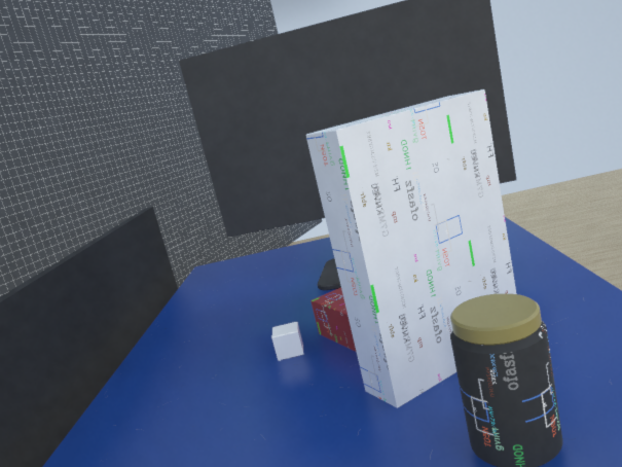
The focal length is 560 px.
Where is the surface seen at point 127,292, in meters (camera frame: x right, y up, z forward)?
(-0.372, -0.120, 1.135)

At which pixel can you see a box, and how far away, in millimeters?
[412,234], 580 millimeters

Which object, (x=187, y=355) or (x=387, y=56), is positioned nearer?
(x=187, y=355)

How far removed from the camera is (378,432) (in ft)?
1.82

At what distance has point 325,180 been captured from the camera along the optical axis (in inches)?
22.28

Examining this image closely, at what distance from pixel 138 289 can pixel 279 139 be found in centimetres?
45.6

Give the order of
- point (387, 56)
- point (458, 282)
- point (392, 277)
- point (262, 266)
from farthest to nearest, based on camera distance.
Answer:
point (262, 266) → point (387, 56) → point (458, 282) → point (392, 277)

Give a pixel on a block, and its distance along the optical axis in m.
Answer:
[287, 340], 0.763 m

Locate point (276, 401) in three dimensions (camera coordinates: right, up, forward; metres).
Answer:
(-0.042, -0.200, 0.663)

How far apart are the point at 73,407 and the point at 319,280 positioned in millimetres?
458

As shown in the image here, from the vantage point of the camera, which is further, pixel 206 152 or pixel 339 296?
pixel 206 152

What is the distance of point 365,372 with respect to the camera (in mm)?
622

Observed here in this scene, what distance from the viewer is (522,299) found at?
0.46m

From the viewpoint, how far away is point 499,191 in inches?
25.30

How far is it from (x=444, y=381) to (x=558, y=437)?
0.558 ft

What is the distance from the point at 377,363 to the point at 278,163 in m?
0.54

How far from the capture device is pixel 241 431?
617 millimetres

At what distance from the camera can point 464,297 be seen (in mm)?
627

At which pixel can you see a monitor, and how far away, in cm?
(330,88), 99.0 cm

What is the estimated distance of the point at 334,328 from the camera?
772 millimetres

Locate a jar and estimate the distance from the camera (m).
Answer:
[506,381], 0.433 m
